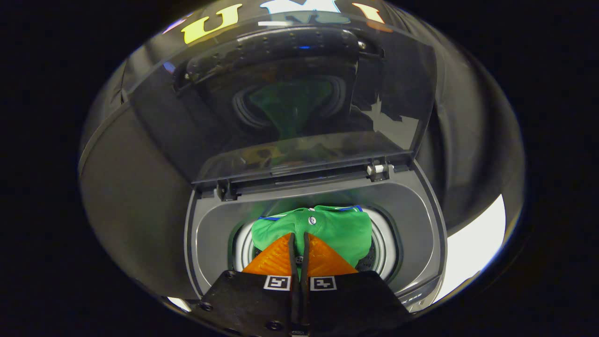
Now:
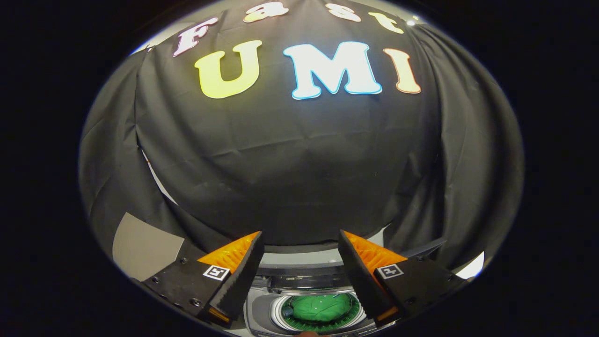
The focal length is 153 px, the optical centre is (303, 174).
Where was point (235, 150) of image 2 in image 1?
hidden
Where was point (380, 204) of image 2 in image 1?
hidden
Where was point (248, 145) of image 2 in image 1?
hidden
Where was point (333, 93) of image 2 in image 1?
[306, 23]
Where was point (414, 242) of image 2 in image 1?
hidden
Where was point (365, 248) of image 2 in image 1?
on the gripper
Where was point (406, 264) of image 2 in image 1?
on the gripper
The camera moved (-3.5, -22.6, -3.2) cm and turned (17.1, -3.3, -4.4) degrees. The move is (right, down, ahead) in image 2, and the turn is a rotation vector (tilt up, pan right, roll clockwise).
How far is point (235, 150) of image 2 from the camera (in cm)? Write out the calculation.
In image 1: hidden, so can't triangulate
Depth by eye: about 62.8 cm
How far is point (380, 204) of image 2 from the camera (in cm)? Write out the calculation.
In image 1: hidden, so can't triangulate
Depth by eye: about 84.5 cm
